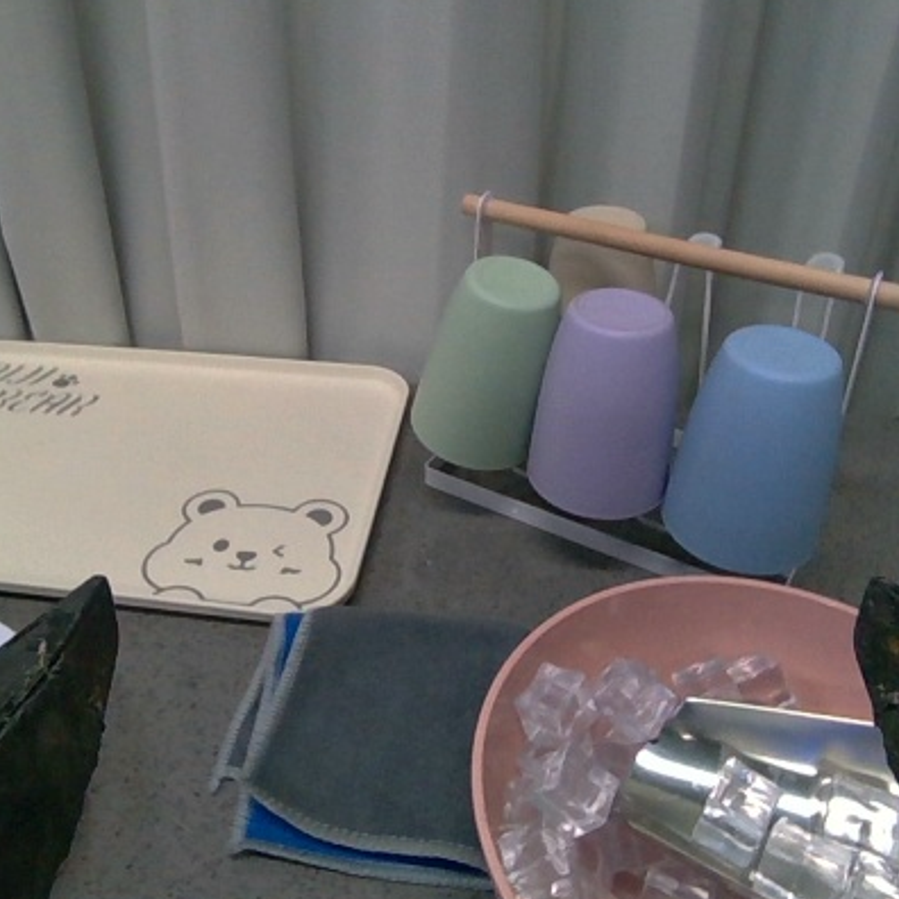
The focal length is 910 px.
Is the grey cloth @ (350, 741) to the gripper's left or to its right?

left

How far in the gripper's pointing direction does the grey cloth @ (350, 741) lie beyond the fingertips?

approx. 0.200 meters

